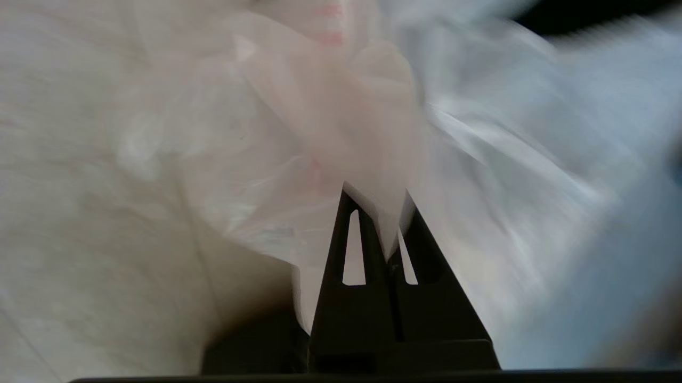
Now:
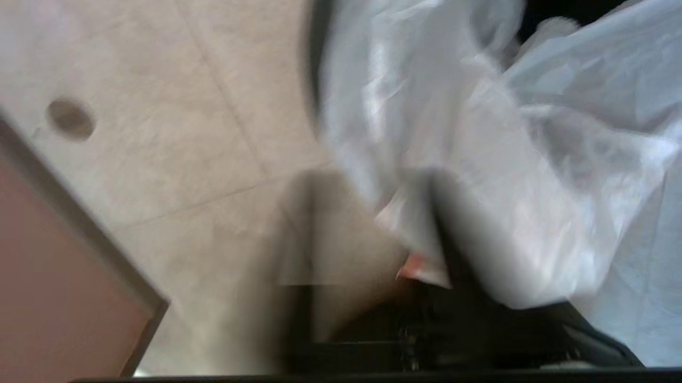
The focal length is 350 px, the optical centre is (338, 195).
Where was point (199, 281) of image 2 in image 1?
[45, 261]
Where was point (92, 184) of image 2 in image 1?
out of view
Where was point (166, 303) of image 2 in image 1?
out of view
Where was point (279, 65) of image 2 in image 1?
[210, 16]
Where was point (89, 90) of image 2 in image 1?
out of view
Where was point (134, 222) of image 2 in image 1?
out of view
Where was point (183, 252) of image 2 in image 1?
[28, 221]
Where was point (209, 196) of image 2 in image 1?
[82, 155]
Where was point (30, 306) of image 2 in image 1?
out of view
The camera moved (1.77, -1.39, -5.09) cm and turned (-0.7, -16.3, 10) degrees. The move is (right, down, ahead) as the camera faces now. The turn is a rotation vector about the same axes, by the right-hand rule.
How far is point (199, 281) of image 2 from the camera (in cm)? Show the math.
Same point in image 1: (45, 261)
Lens distortion: small
Without the rotation = (45, 261) rotated by (0.7, 16.3, -10) degrees = (197, 280)
Shift in x = 197 - 199 = -2 px, too small to triangulate
Estimated depth ≈ 67.3 cm
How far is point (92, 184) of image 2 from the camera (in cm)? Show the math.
Same point in image 1: out of view, so can't triangulate
Estimated depth ≈ 56.2 cm
